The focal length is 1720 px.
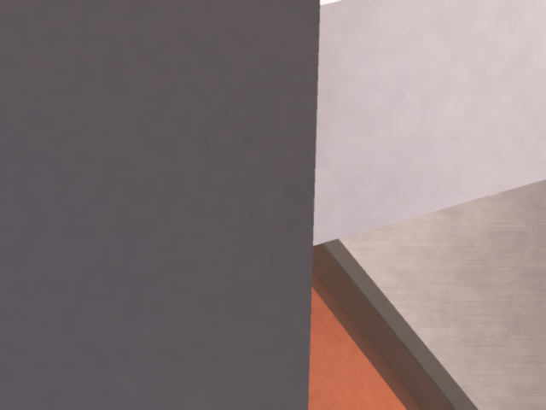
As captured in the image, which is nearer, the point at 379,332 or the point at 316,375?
the point at 379,332

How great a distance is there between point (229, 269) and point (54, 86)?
12.4 centimetres

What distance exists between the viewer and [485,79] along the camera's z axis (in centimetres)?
72.9

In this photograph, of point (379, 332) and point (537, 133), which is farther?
point (379, 332)

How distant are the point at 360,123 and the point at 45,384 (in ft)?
0.546

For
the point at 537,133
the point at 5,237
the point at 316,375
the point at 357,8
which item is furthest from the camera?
the point at 316,375

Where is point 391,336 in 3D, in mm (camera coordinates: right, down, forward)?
(67, 74, 973)

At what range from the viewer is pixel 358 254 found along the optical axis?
4.217 feet

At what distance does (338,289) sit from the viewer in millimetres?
1028

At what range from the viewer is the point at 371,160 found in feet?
2.381

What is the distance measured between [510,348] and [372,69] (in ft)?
1.779

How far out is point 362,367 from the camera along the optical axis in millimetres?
1003

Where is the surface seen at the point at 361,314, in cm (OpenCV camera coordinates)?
(5.1, 6.4, 100.5)

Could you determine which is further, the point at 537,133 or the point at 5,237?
the point at 537,133

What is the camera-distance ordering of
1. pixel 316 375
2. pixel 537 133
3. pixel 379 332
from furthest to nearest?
pixel 316 375
pixel 379 332
pixel 537 133

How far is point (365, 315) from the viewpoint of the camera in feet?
3.279

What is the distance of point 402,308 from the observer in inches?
48.65

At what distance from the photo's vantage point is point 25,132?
610 mm

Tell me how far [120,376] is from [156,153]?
10.6cm

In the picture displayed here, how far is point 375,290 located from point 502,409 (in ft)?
0.657

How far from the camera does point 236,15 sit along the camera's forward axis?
622 millimetres

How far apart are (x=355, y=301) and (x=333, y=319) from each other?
0.96 inches

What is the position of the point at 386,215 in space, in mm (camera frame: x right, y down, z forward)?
(49, 5, 748)
